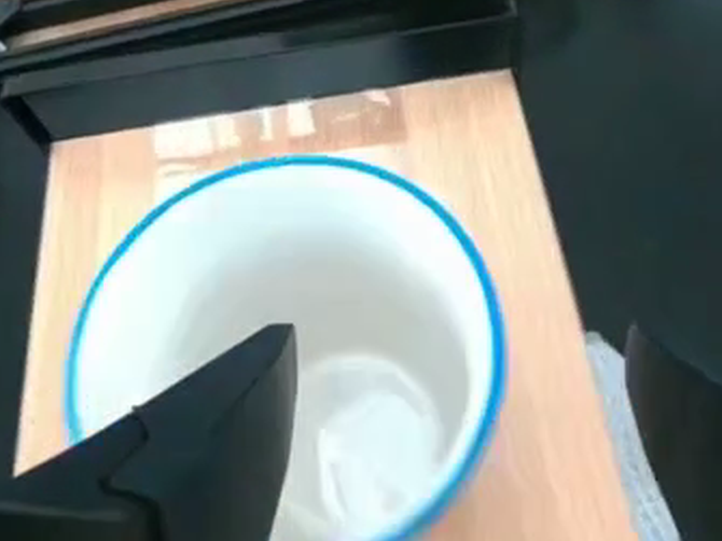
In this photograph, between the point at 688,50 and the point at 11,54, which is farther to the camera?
the point at 11,54

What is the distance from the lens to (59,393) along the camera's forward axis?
0.255 metres

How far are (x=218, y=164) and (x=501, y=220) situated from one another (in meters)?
0.117

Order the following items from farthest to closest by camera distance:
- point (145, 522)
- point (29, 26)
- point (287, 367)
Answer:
point (29, 26) → point (287, 367) → point (145, 522)

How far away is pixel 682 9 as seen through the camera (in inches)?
18.30

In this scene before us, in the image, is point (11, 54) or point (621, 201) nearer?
point (621, 201)

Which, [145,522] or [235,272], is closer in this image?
[145,522]

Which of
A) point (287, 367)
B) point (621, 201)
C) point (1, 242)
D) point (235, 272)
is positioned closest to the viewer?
point (287, 367)

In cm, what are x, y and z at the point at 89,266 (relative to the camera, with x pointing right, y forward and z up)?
(-10.5, 27.7, 0.2)

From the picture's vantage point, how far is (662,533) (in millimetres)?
328

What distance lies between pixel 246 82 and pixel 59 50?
288 millimetres

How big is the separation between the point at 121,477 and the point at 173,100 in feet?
0.835

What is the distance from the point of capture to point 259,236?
0.589 feet

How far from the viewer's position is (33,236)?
1.530ft

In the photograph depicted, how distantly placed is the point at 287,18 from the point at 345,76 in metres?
0.245

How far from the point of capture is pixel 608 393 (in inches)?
13.34

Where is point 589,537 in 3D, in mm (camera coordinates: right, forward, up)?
(70, 214, -82)

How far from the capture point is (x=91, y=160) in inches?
11.77

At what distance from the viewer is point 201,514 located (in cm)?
7.0

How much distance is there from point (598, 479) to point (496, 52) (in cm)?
17.0

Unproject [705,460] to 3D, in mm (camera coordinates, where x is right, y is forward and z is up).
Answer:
(41, 82, -23)

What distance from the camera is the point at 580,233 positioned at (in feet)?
1.335
